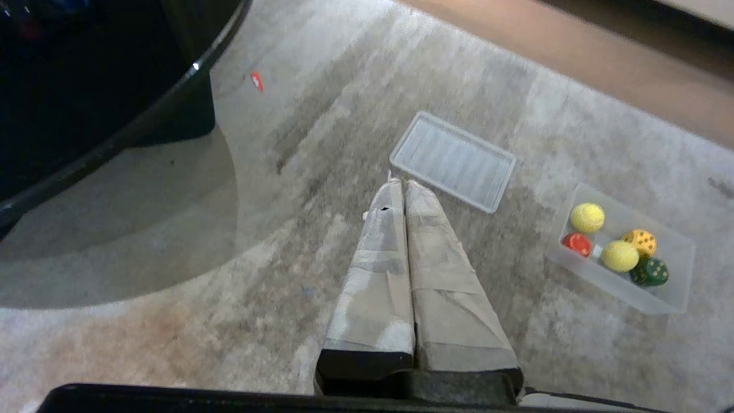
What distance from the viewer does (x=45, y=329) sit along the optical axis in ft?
2.115

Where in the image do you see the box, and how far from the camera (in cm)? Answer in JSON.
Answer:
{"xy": [665, 299], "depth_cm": 76.6}

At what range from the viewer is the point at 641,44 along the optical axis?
47.70 inches

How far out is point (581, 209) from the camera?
32.37 inches

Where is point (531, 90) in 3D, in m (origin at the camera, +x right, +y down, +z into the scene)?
(0.468, -0.351, 1.048)

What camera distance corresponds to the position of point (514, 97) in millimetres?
1025

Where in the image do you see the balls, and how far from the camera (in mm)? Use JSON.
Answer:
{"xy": [588, 217], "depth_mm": 810}

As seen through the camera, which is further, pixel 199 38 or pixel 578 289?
pixel 578 289

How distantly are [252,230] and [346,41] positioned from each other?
622mm

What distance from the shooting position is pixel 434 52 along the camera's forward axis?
1.069 m

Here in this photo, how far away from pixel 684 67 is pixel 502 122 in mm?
730

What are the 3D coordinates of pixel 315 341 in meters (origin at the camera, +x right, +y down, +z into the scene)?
(-0.096, 0.235, 0.685)

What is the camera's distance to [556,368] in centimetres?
71.3

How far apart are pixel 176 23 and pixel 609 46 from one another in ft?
4.300

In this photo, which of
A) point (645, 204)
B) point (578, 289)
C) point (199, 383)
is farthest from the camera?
point (645, 204)

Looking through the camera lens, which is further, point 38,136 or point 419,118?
point 419,118

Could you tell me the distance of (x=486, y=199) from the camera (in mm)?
863

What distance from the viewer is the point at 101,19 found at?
38.3 centimetres

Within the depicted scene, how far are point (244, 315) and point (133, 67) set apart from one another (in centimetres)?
47.2
